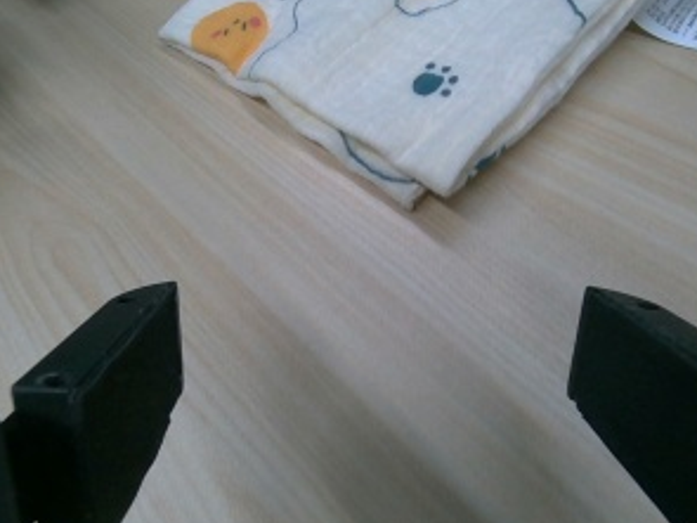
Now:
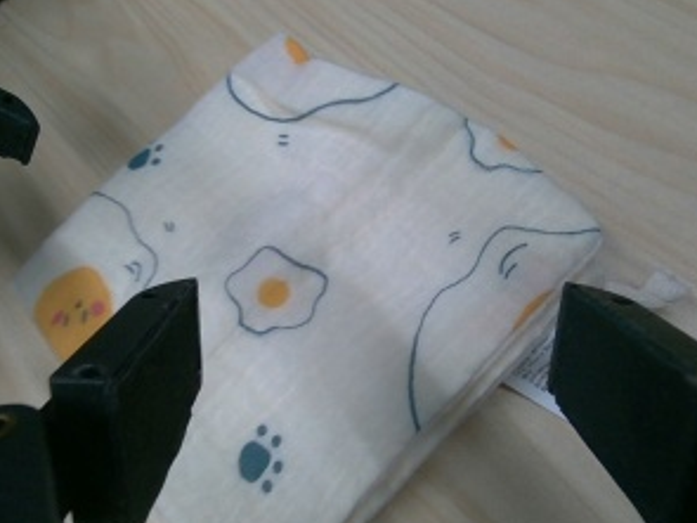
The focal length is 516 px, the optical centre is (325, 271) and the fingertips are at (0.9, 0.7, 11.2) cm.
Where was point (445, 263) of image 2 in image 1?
out of view
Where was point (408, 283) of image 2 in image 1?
out of view
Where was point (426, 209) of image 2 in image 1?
out of view
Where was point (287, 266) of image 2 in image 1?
out of view
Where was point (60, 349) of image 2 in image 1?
[224, 50]
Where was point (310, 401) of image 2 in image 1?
[473, 38]
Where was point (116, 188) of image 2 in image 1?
out of view
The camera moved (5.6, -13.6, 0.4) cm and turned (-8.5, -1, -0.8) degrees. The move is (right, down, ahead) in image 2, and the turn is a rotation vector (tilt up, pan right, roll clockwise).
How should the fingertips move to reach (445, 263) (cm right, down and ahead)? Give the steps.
Same point in image 1: out of view, so can't triangulate
Depth by eye: about 15.3 cm
Right of the camera = (x - centre x) * depth / focal length = (445 - 325) * 15.3 / 516 = 3.6 cm
Down from the camera = (y - centre y) * depth / focal length = (263 - 271) * 15.3 / 516 = -0.2 cm
From the fingertips = (right, down, depth) - fingertips = (3.6, -0.2, 15.3) - (0.9, 0.7, 11.2) = (2.7, -0.9, 4.1) cm
Would the fingertips close on that exact spot? no
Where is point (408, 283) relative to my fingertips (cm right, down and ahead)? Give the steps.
Same point in image 1: out of view, so can't triangulate
Depth by eye: about 15.4 cm
Right of the camera = (x - centre x) * depth / focal length = (408 - 325) * 15.4 / 516 = 2.5 cm
Down from the camera = (y - centre y) * depth / focal length = (283 - 271) * 15.4 / 516 = 0.4 cm
From the fingertips = (right, down, depth) - fingertips = (2.5, 0.4, 15.4) - (0.9, 0.7, 11.2) = (1.6, -0.3, 4.2) cm
Would the fingertips close on that exact spot? no
